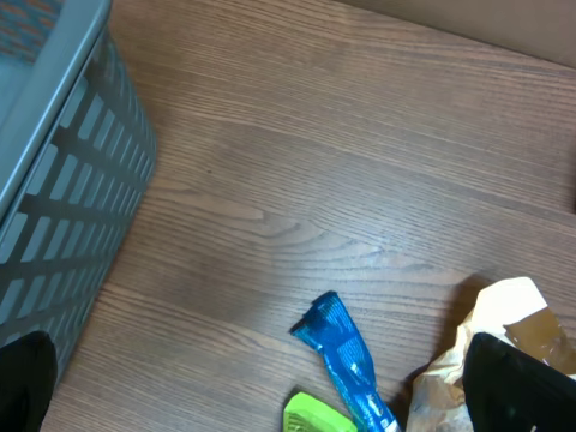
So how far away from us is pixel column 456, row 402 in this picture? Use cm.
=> 35.4 centimeters
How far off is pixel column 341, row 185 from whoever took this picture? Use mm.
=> 430 millimeters
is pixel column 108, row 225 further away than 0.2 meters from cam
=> yes
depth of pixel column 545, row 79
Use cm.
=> 45.6 centimeters
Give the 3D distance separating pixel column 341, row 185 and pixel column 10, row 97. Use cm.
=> 36.9 centimeters
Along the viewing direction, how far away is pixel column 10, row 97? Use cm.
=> 39.1 centimeters
